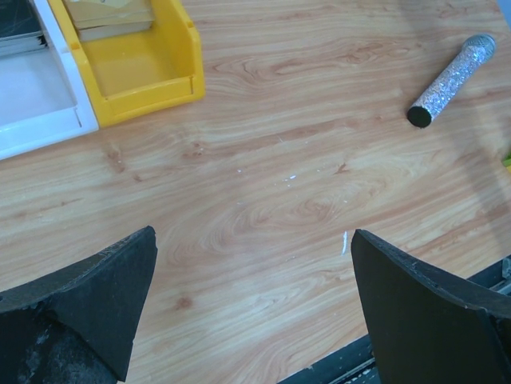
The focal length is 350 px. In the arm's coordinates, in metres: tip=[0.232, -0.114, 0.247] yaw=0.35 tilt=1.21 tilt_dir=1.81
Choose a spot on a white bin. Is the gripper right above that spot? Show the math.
White bin: pixel (24, 137)
Where the gripper would land: (187, 275)
Error right in the picture ~ -0.163 m
Error up in the picture ~ 0.114 m
Picture right, in the arm's axes = (cos(yaw), sin(yaw)) = (cos(0.35), sin(0.35)) = (0.939, 0.343)
Picture up, in the arm's axes = (-sin(yaw), cos(yaw)) = (-0.343, 0.939)
Move = error right * picture right + error up * picture up = -0.163 * (0.939, 0.343) + 0.114 * (-0.343, 0.939) = (-0.192, 0.051) m
New position = tip + move = (0.232, -0.114) + (-0.192, 0.051) = (0.040, -0.063) m
Length of the move = sqrt((-0.192)**2 + 0.051**2) = 0.199 m
Lined up (within 0.02 m)? 0.199 >= 0.02, so no
